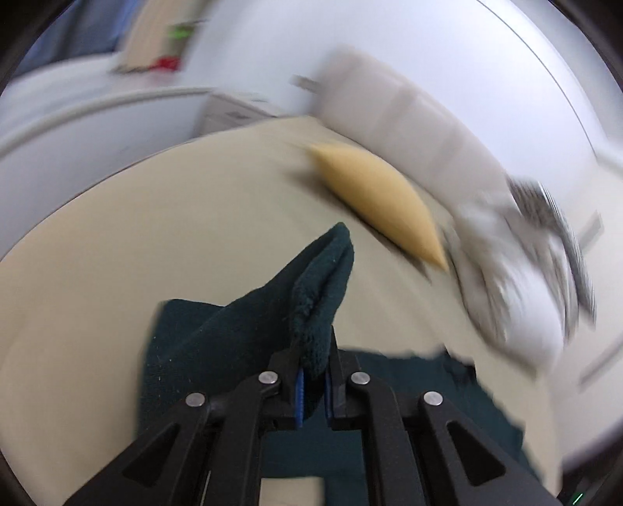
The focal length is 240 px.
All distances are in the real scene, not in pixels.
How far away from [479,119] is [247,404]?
6.495 feet

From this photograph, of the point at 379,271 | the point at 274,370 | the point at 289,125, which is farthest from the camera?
the point at 289,125

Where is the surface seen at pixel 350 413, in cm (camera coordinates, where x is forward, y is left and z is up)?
(6.9, -1.3, -4.9)

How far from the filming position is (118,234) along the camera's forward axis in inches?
8.05

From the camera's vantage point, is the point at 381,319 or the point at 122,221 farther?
the point at 381,319

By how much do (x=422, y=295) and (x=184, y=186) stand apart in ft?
1.603

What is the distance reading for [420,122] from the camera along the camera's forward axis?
1231mm

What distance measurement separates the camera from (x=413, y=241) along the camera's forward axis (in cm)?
49.5

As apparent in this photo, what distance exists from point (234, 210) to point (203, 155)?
186mm

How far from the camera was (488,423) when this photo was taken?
0.284 metres

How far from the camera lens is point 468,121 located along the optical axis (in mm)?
1189

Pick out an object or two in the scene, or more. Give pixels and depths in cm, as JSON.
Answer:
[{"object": "cuff", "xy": [323, 295], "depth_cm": 12.2}]

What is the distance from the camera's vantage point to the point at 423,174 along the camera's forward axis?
53.68 inches

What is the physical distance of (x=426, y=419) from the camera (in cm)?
5.8

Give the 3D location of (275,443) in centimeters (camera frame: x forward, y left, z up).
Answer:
(15.6, 3.0, -14.4)

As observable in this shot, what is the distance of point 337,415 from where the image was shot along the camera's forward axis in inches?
2.70

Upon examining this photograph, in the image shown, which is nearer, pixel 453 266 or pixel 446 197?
pixel 453 266

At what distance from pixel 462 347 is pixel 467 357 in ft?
0.083
